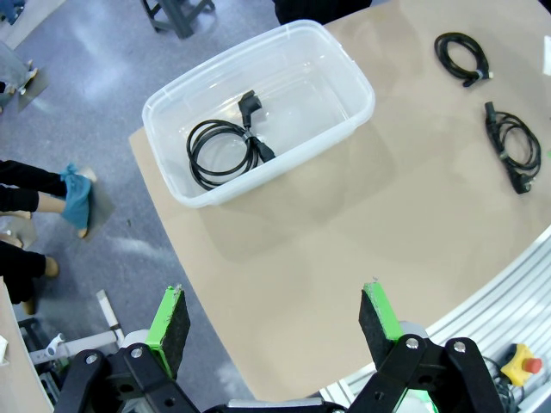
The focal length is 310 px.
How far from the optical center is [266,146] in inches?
19.88

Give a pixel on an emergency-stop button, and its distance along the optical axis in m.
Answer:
(516, 365), 0.487 m

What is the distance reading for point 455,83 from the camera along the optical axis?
0.516 metres

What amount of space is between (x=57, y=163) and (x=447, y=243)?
2.139 m

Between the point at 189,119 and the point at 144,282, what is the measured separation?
3.914 ft

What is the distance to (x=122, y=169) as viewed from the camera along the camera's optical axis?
5.250 ft

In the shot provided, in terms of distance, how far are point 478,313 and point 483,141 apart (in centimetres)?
38.0

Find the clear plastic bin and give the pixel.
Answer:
(344, 64)

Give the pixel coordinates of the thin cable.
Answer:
(465, 56)

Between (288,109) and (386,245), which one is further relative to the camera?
(288,109)

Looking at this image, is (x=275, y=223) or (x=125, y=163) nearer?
(x=275, y=223)

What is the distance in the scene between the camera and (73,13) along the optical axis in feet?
6.464

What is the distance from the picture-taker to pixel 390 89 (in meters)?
0.532

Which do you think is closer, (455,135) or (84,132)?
(455,135)

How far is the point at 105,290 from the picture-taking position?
1.510 metres

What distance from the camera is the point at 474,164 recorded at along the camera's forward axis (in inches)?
19.25

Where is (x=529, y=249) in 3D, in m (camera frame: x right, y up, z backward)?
(0.620, -0.085, -0.573)

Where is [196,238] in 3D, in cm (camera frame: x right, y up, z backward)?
(-13.6, -4.4, -54.0)

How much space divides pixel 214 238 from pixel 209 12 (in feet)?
5.916

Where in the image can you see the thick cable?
(513, 145)

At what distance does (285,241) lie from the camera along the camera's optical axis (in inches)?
20.37
